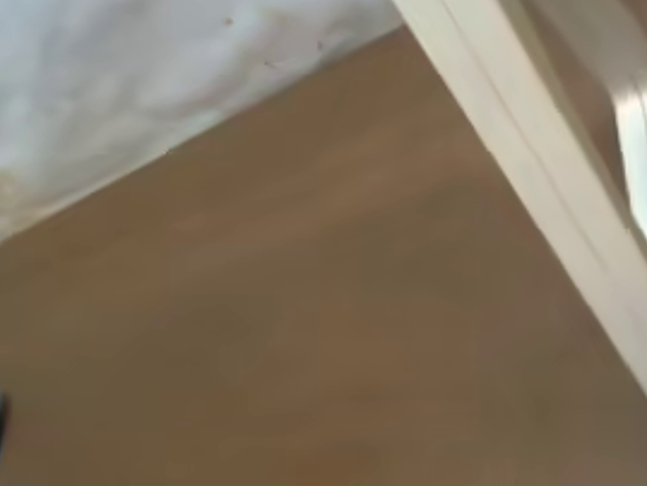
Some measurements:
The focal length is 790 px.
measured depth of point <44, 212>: 28.2 in
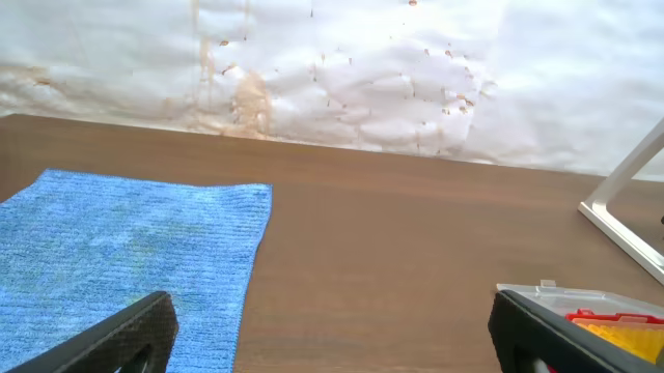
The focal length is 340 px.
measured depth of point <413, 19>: 20.7 in
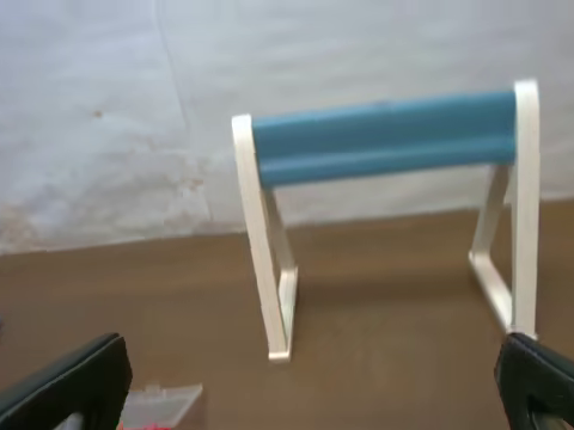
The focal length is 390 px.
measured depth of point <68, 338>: 22.7 in
